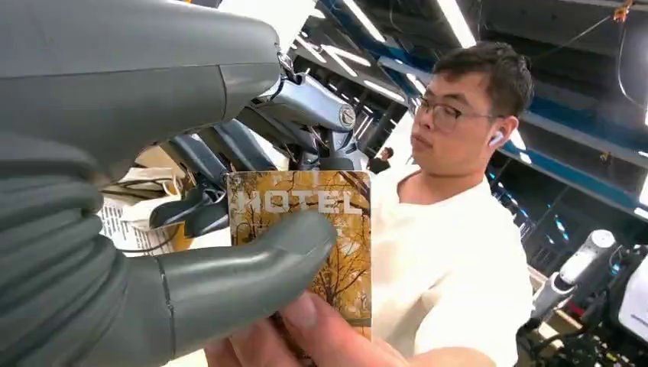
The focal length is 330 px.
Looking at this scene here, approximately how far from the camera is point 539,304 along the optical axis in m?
1.613
